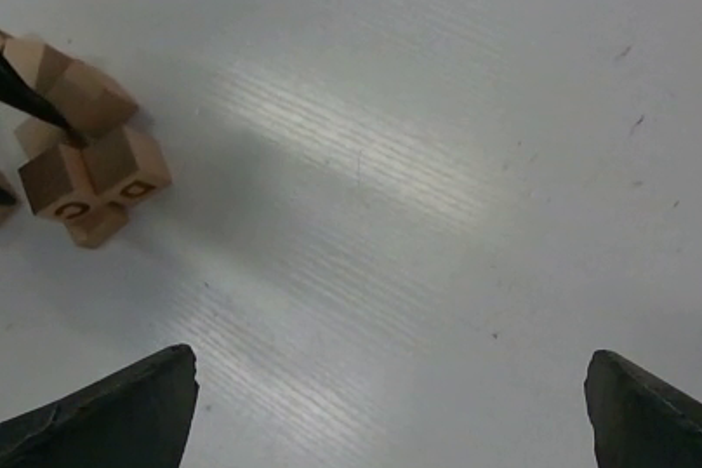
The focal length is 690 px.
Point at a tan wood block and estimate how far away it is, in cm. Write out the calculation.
Location: (54, 178)
Opposite edges: (42, 153), (75, 220)
Size in the image = √((75 − 42)² + (220 − 153)²) = 75 px
Physical size ≈ 3.9 cm
Depth = focal length × physical size / size in the image = 690 × 3.9 / 75 = 35.9 cm
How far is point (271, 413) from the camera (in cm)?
36.2
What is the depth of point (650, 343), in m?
0.316
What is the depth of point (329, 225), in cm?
36.4
